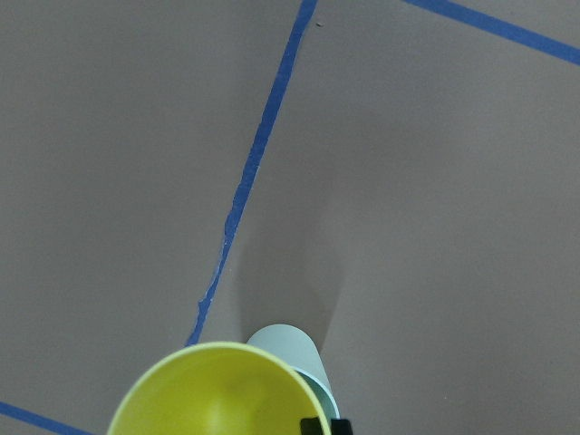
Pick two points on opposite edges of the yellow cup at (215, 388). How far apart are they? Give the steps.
True span ≈ 7.5 cm
Edges: (131, 388), (309, 388)
Apparent span = 309 - 131 = 178 px
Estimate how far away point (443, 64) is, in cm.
29.4
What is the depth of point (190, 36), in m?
0.30
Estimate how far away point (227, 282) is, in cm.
32.1
